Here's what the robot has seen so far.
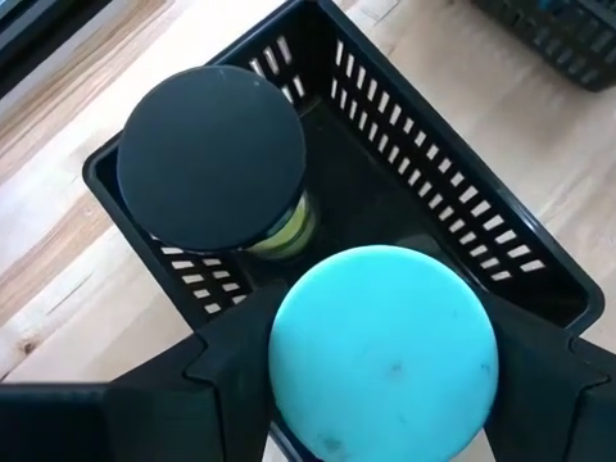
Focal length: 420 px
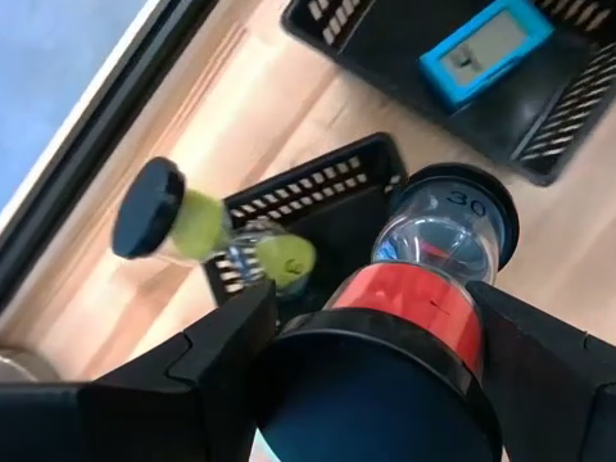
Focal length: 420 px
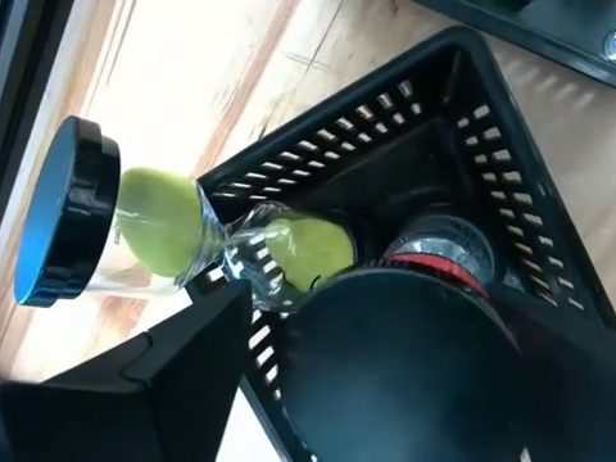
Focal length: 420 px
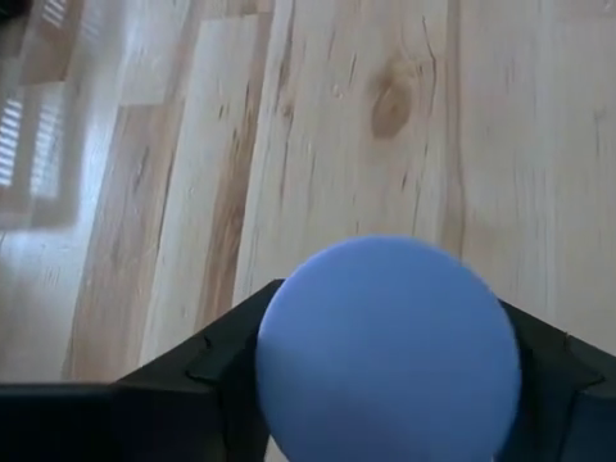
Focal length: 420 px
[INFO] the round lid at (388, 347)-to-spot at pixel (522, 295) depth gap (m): 0.086
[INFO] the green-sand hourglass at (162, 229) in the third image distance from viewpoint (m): 0.097
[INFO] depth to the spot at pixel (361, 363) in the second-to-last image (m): 0.064
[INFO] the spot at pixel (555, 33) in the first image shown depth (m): 0.179
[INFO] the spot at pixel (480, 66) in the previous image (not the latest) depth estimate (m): 0.103
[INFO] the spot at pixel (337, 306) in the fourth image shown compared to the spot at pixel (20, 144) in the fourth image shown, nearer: spot at pixel (337, 306) in the fourth image shown
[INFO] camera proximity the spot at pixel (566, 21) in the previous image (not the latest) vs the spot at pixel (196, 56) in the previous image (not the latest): spot at pixel (566, 21) in the previous image (not the latest)
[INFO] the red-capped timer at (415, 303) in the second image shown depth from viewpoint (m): 0.081
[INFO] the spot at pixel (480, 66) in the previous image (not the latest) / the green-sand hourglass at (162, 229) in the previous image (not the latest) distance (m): 0.087
